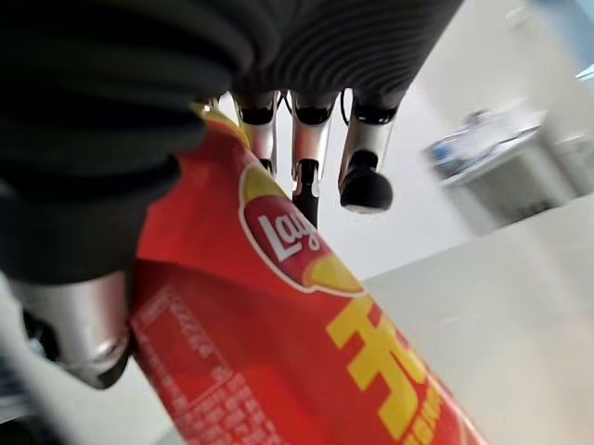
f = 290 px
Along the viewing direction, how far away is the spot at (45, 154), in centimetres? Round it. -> Around 4 cm.
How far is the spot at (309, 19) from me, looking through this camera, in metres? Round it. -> Somewhere near 0.06 m.
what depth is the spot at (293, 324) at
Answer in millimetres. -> Its depth is about 74 mm.
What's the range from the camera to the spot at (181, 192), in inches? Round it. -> Its depth is about 3 in.
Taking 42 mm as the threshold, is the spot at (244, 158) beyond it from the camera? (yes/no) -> yes
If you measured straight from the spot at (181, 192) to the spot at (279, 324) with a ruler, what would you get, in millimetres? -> My estimate is 45 mm.
